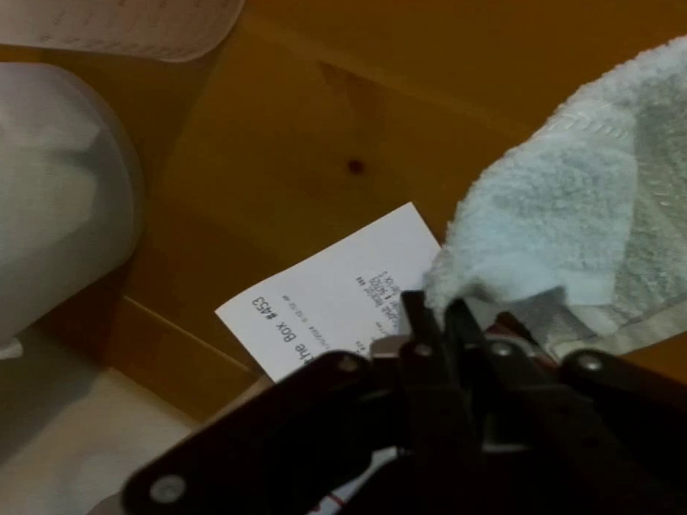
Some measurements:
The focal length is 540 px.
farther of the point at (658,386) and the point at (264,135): The point at (264,135)
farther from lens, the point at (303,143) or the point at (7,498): The point at (7,498)
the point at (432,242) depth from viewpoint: 295mm
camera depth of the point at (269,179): 335mm
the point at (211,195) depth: 359mm
